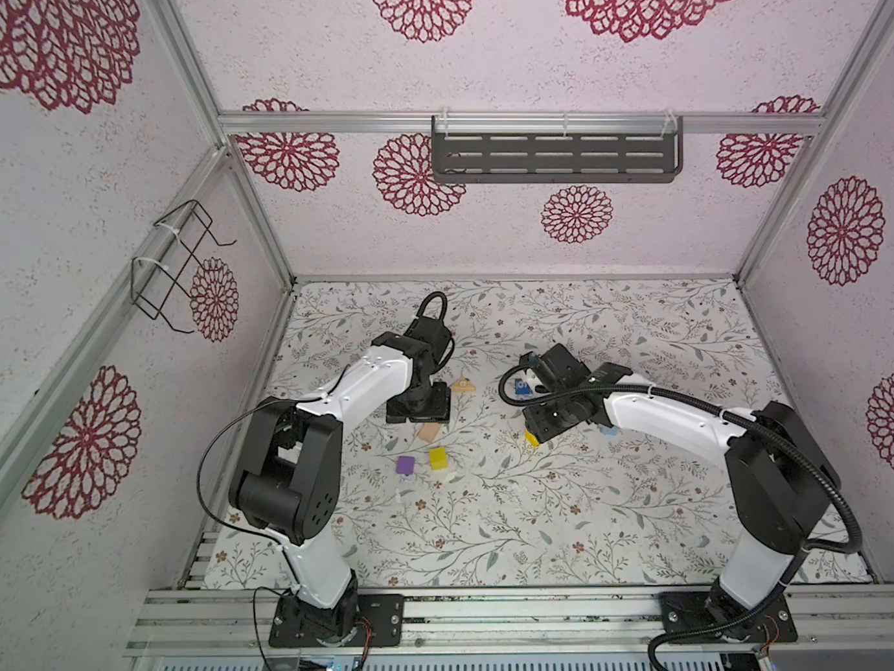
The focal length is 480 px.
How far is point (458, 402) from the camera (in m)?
1.009
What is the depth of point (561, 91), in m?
0.919
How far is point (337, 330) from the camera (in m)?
1.133
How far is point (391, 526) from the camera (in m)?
0.849
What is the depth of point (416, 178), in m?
1.066
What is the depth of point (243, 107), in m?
0.936
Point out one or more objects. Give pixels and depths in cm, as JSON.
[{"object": "yellow-green wood cube", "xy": [439, 459], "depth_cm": 91.1}, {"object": "aluminium base rail", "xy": [398, 622], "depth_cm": 75.1}]
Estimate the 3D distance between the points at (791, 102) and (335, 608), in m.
1.170
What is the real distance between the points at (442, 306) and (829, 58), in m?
0.831
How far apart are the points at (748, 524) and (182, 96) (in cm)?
110.6
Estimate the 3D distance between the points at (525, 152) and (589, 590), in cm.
79.5
